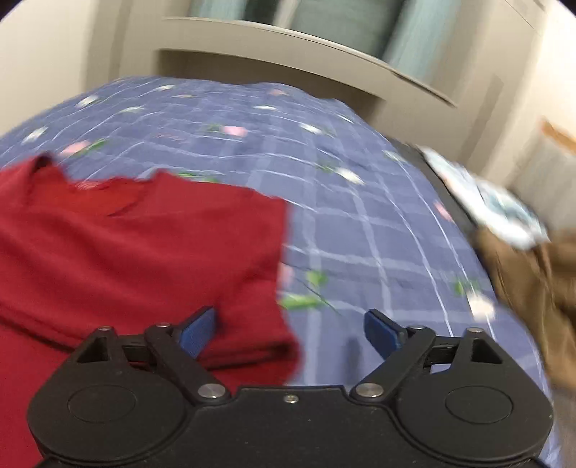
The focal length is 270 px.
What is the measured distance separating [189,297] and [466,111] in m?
1.914

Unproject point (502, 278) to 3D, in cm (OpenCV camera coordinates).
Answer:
(27.5, 3.9, 27.2)

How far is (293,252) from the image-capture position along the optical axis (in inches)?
9.03

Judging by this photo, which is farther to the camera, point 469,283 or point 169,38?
point 169,38

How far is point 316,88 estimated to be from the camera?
1.377 metres

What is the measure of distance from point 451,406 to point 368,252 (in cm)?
22.0

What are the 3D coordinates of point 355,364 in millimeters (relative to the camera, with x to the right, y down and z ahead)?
(40, 73, 157)

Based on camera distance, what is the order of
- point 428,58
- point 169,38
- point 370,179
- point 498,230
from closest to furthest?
point 370,179 < point 498,230 < point 169,38 < point 428,58

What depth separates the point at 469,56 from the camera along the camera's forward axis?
113.0 centimetres

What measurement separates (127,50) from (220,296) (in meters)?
1.752

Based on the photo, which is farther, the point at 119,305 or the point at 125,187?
the point at 125,187

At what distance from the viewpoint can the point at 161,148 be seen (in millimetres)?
346

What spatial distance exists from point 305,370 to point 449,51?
7.335ft

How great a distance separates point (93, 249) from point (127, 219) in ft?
0.141

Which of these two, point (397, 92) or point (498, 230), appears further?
point (397, 92)

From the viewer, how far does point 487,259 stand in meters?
0.299

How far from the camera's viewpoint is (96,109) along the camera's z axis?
42.5 centimetres

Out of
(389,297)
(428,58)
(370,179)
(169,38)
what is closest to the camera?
(389,297)

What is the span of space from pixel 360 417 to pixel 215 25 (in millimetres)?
1638

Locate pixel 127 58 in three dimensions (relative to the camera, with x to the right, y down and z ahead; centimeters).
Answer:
(-97.4, -112.5, 106.8)

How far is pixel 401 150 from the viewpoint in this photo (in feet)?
2.868

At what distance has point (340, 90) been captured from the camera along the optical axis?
54.52 inches

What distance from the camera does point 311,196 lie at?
0.317m
